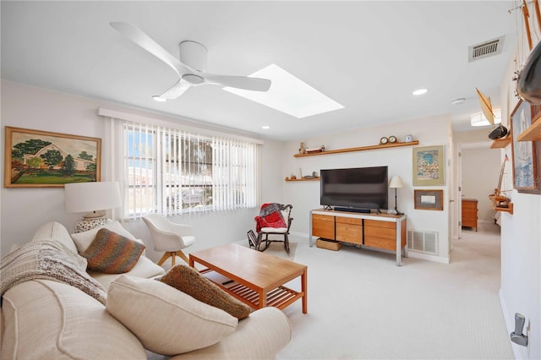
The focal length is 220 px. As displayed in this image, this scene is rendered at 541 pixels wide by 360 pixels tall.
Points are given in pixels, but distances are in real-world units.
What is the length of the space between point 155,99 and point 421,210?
438 cm

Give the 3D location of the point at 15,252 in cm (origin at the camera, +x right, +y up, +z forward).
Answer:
(-154, -44, 133)

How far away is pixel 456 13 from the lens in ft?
4.72

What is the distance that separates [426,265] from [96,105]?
5195 millimetres

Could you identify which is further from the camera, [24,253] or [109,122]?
[109,122]

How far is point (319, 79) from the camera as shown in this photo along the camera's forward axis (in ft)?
7.64

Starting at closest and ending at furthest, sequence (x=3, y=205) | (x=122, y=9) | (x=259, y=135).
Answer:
1. (x=122, y=9)
2. (x=3, y=205)
3. (x=259, y=135)

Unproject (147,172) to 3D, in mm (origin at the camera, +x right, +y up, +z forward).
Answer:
(-1878, 110, 3355)

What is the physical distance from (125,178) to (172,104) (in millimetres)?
1252

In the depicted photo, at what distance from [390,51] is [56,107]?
3644 mm

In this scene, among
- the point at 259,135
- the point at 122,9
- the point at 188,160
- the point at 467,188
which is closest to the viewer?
the point at 122,9

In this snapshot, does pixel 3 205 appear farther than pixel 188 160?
No

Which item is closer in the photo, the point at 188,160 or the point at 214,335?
the point at 214,335

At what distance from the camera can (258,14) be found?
56.5 inches

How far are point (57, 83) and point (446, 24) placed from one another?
12.0 ft

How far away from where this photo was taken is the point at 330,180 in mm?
4469

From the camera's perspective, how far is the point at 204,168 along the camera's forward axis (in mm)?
4051

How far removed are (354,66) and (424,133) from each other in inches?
94.0

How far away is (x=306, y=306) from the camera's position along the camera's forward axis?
7.02 ft

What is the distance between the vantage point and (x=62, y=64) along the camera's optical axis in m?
2.03

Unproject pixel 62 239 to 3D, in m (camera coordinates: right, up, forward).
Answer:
(-1.75, -0.50, 1.85)

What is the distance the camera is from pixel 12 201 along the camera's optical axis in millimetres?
2363

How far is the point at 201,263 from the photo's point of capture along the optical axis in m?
2.51
